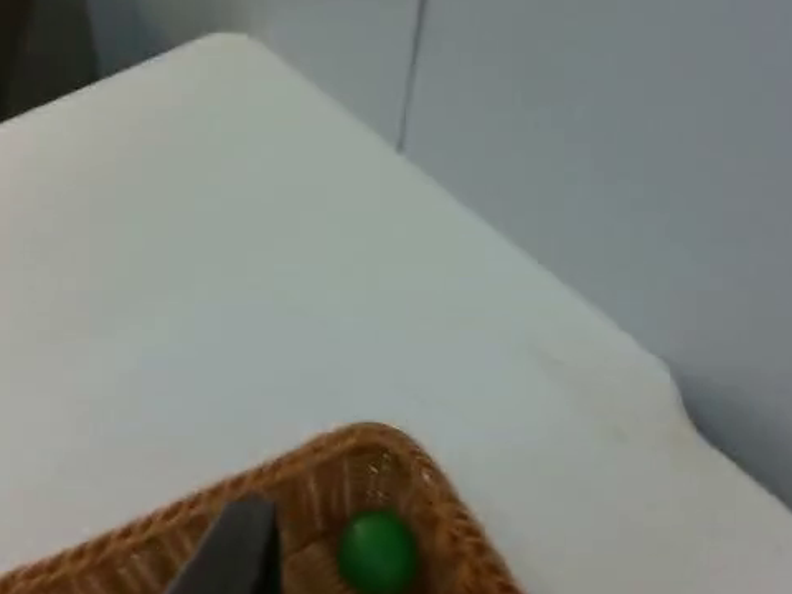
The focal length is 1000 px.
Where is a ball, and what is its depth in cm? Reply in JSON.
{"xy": [375, 551], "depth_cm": 52.9}
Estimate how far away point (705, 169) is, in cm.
56.8
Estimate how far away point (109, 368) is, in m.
0.641
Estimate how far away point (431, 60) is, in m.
0.700
